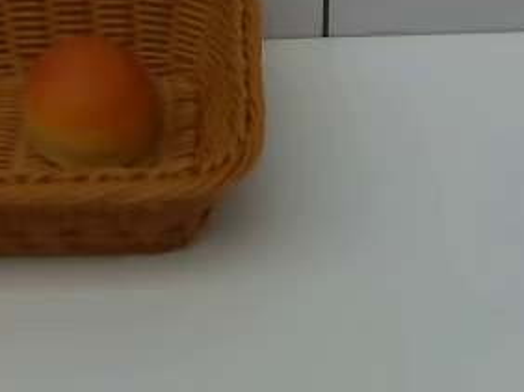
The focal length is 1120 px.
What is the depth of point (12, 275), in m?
0.537
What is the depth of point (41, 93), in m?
0.549
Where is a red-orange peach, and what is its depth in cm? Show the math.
Position in the image: (93, 110)
Edge pixels: (25, 101), (158, 101)
Apparent span = 158 - 25 = 133 px
True span ≈ 6.6 cm
Distance = focal length · true span / apparent span = 1120 · 6.6 / 133 = 55.6 cm
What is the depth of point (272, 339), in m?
0.502
